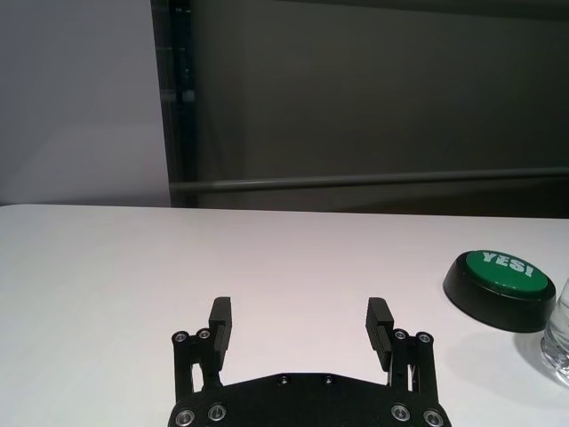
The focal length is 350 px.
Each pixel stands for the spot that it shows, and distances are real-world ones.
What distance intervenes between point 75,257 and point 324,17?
44.1 centimetres

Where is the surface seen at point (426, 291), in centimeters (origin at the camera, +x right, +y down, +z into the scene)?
(13.5, 7.3, 32.3)

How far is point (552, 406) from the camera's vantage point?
219 mm

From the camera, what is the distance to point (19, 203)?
1.489ft

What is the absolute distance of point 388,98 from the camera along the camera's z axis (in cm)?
56.2

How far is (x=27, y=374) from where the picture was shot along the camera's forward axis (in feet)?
0.732

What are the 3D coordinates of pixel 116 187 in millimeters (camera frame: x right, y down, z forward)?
(-220, -34, 463)

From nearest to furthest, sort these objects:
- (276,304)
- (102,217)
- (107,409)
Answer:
(107,409) < (276,304) < (102,217)

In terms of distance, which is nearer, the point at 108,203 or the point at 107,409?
the point at 107,409

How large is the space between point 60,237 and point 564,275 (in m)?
0.539

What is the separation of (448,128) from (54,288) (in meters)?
0.619

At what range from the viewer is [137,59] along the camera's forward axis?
1.313 feet

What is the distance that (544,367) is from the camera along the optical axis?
9.56 inches

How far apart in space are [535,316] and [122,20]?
0.488 metres

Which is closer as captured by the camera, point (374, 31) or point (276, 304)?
point (276, 304)

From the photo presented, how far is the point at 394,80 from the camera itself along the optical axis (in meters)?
0.551

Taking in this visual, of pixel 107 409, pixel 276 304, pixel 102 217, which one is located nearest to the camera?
pixel 107 409

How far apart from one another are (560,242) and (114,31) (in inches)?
22.92

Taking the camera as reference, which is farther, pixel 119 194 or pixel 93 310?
pixel 119 194

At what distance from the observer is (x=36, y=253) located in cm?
35.1

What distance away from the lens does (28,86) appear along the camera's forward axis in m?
0.393

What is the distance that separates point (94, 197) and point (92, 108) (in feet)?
0.386

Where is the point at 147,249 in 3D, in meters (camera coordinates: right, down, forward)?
(-0.142, 0.039, 0.367)
